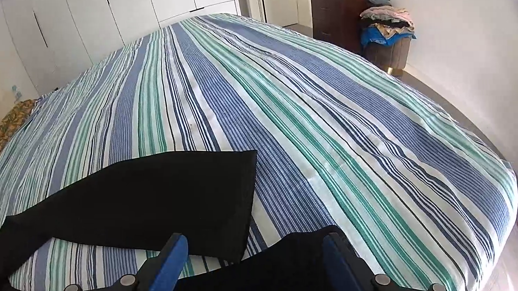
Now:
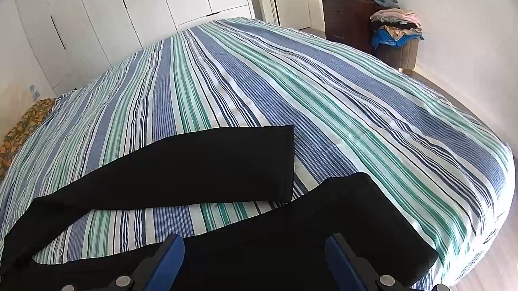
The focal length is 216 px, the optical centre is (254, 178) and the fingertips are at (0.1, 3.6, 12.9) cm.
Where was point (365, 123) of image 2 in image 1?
[348, 146]
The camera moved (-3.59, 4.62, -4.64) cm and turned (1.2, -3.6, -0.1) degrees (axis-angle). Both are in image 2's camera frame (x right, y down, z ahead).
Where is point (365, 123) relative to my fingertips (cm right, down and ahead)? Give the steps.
In image 1: (348, 146)
Lens distortion: too large to triangulate
Depth ≈ 26.5 cm
Right of the camera ≈ 15.6 cm
Down from the camera ≈ -7.7 cm
From the fingertips = (right, down, depth) − fingertips = (15.6, -7.7, 26.5) − (0.1, 3.6, 12.9) = (15.5, -11.3, 13.6) cm
Between the fingers? no
